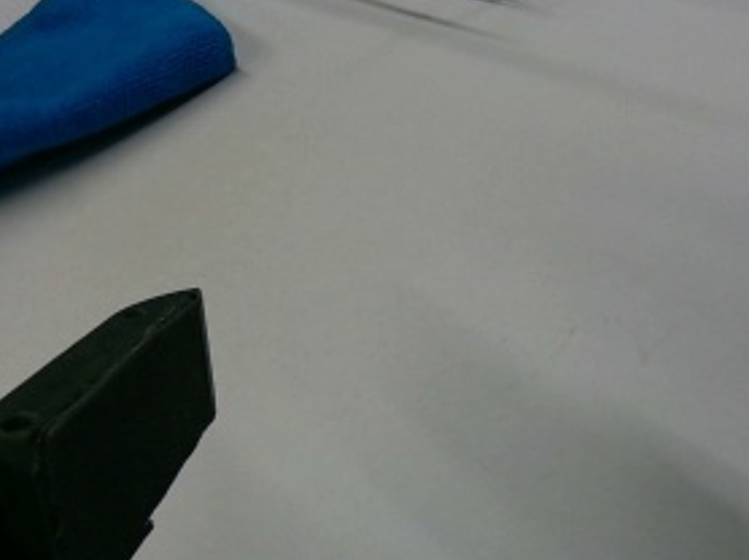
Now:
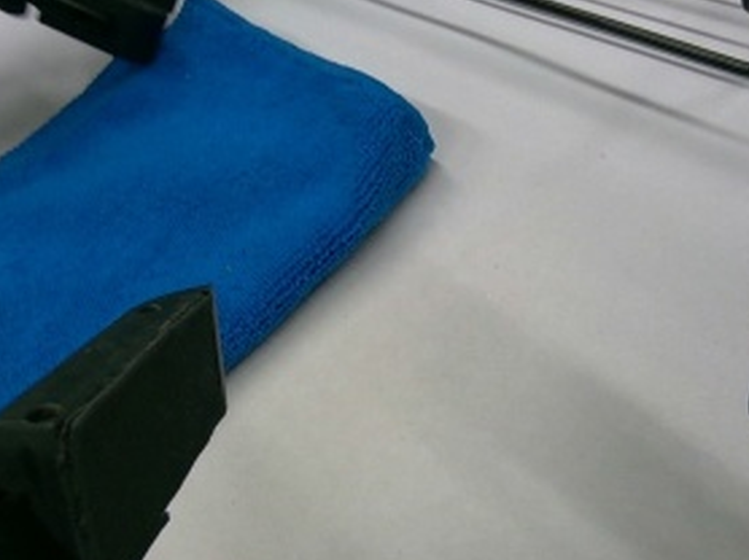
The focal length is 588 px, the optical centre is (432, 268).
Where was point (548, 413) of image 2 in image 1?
[315, 201]
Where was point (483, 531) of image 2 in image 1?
[257, 270]
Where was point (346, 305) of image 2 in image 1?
[194, 158]
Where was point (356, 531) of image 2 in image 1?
[174, 281]
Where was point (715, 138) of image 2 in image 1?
[469, 36]
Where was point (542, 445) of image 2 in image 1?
[307, 219]
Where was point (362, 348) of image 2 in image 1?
[200, 181]
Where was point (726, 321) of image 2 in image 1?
[444, 138]
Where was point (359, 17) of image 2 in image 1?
out of view
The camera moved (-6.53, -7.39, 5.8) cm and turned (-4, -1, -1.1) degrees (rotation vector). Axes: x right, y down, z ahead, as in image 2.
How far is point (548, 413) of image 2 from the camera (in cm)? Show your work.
Match in image 1: (315, 201)
Lens distortion: small
Corrected for the turn = (315, 201) rotated by (4, 1, 1.1) degrees = (326, 157)
Disparity in y = 157 − 413 = -256 px
Pixels from centre = 157 − 268 = -111 px
Depth = (focal length × move down − pixels from centre × move ahead) ÷ disparity = (588 × (-7.39) − (-111) × 5.8) ÷ (-256) = (-4345.32 − (-643.8)) ÷ (-256) = -3701.52 ÷ (-256) = 14.5 cm
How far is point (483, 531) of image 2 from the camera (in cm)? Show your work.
Match in image 1: (257, 270)
Lens distortion: small
Corrected for the turn = (257, 270) rotated by (4, 1, 1.1) degrees = (268, 226)
Disparity in y = 226 − 531 = -305 px
Pixels from centre = 226 − 268 = -42 px
Depth = (focal length × move down − pixels from centre × move ahead) ÷ disparity = (588 × (-7.39) − (-42) × 5.8) ÷ (-305) = (-4345.32 − (-243.6)) ÷ (-305) = -4101.72 ÷ (-305) = 13.4 cm
